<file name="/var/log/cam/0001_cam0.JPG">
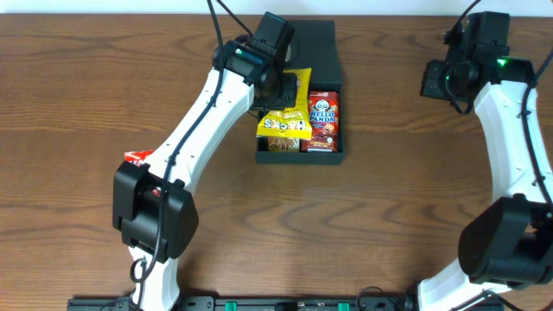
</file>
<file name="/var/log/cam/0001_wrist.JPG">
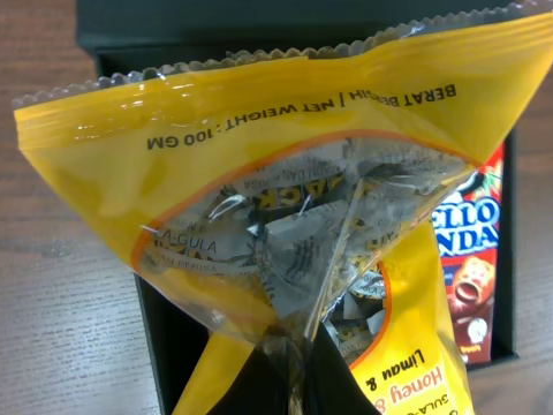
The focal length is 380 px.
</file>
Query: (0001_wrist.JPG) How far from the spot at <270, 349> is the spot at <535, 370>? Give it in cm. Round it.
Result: about 35 cm
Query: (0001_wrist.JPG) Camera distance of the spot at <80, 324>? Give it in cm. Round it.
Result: about 24 cm
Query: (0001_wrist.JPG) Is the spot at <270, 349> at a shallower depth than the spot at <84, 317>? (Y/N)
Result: Y
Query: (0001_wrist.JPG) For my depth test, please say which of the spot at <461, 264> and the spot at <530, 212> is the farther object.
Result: the spot at <530, 212>
